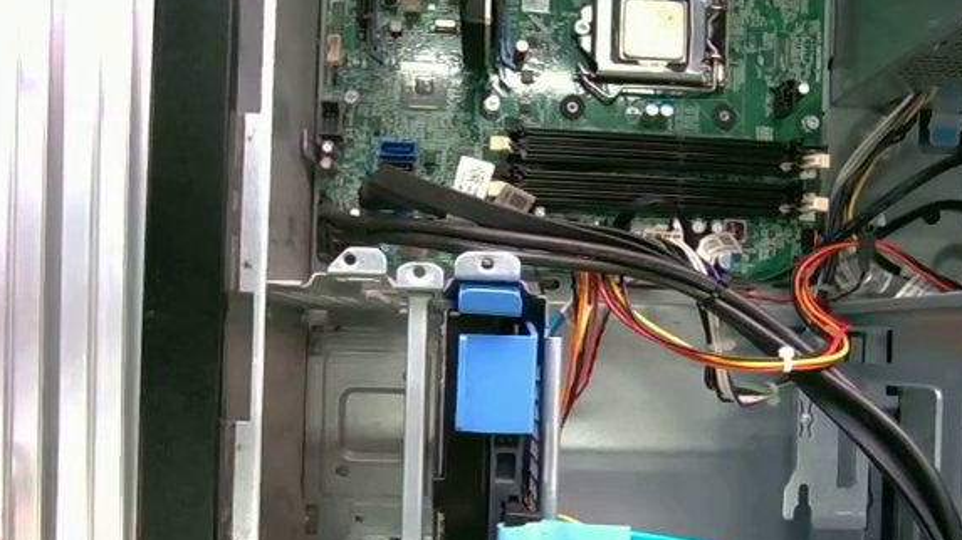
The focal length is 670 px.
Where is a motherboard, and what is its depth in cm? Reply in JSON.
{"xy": [590, 74], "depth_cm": 31.9}
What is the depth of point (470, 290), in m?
0.173
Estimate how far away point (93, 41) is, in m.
0.323
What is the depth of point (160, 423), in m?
0.156
